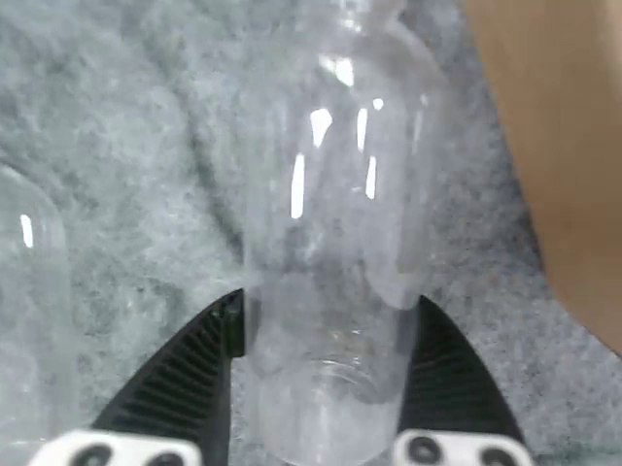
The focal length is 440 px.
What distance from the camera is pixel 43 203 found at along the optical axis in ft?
0.38

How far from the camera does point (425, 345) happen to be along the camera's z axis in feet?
0.35

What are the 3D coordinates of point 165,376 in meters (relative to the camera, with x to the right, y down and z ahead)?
(-0.033, 0.030, 0.094)

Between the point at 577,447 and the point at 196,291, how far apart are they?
0.15 meters

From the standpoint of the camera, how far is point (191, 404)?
8.9 centimetres

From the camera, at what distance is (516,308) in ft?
0.45

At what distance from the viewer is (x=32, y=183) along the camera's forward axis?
0.12m

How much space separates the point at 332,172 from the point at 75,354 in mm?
97

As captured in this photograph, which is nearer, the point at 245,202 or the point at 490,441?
the point at 490,441

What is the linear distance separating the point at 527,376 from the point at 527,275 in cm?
3.9

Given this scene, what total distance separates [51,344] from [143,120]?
0.07 metres

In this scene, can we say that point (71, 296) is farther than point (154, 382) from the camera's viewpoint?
Yes

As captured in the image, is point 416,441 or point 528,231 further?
point 528,231

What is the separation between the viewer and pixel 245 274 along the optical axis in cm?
12.0

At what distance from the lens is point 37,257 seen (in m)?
0.12

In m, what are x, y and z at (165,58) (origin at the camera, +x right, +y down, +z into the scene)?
(-0.037, -0.043, 0.107)

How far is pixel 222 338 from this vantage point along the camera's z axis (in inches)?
4.26

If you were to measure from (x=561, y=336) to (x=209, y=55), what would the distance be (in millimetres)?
136

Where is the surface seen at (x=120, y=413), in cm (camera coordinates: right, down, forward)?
(-3.8, 3.4, 8.3)

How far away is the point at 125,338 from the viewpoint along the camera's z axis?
132 millimetres
